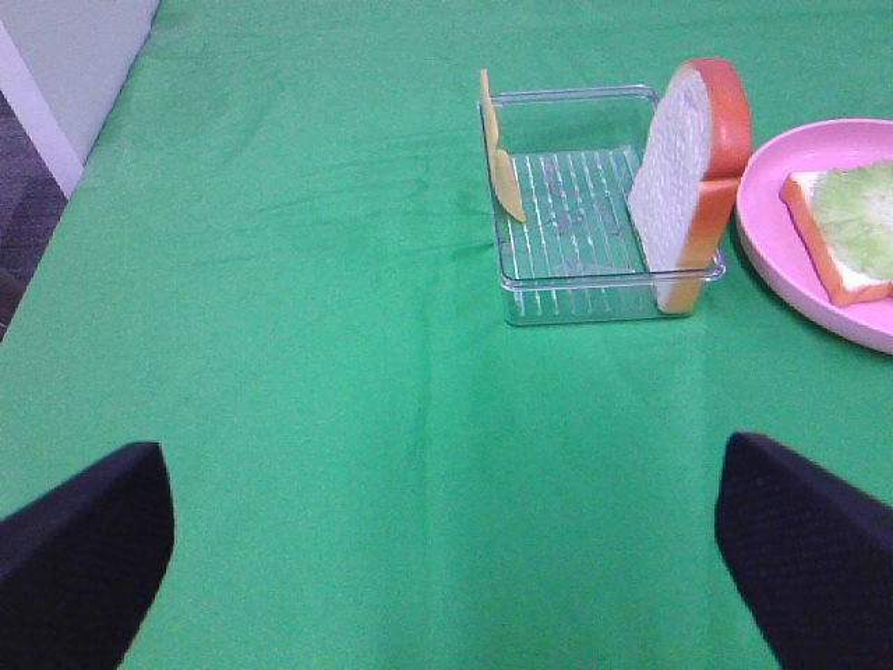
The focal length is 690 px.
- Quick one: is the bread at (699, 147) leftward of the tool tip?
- no
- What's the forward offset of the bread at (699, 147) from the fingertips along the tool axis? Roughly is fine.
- 27 cm
